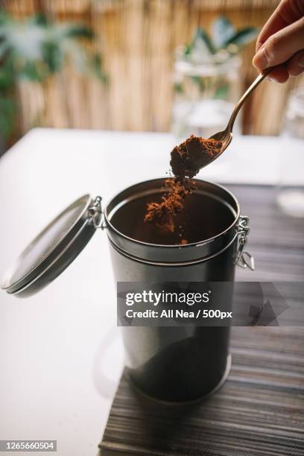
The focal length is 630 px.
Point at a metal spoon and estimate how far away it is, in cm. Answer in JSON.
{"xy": [229, 128], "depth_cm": 56.3}
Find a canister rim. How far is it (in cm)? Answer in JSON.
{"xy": [175, 246], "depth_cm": 46.3}
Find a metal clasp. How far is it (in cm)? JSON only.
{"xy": [242, 243], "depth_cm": 51.4}
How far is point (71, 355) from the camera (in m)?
0.594
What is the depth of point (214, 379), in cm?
54.7
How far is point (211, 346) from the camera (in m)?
0.528
